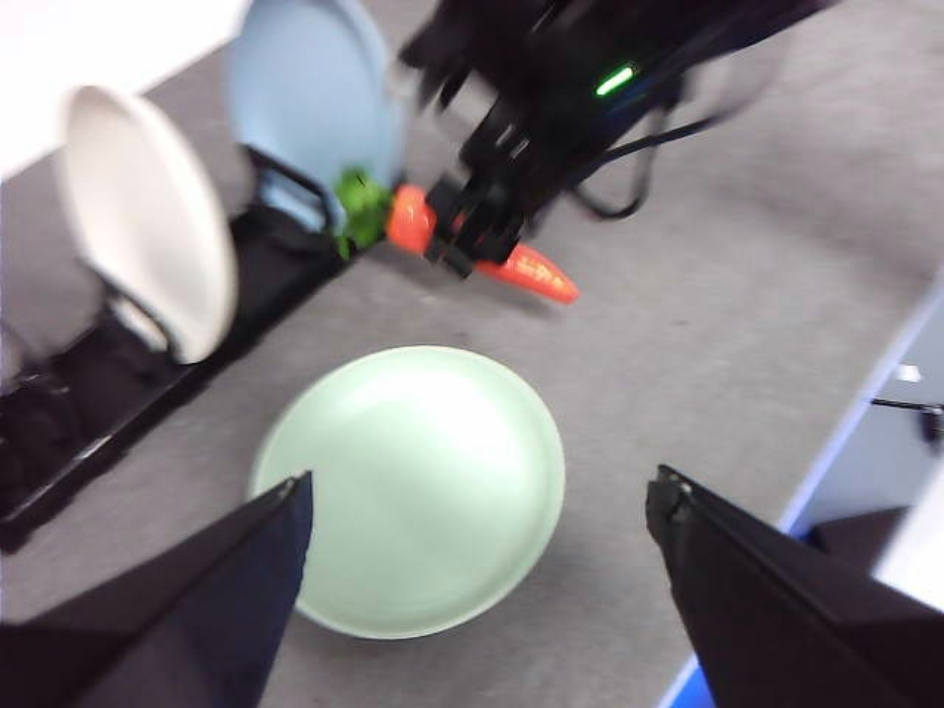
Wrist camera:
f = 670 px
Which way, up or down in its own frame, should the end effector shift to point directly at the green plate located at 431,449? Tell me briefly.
It's down in the gripper's frame.
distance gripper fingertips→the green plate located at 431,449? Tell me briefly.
Approximately 13.1 inches.
